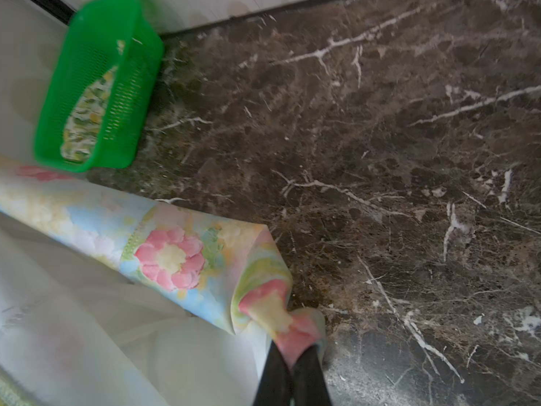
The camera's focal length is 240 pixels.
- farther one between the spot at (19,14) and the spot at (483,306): the spot at (19,14)
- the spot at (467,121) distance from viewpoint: 298 millimeters
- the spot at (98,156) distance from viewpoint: 510 millimeters
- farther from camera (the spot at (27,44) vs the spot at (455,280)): the spot at (27,44)
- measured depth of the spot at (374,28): 378 millimeters
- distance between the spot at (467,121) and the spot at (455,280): 193 millimeters
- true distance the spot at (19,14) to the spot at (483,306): 1013 millimeters
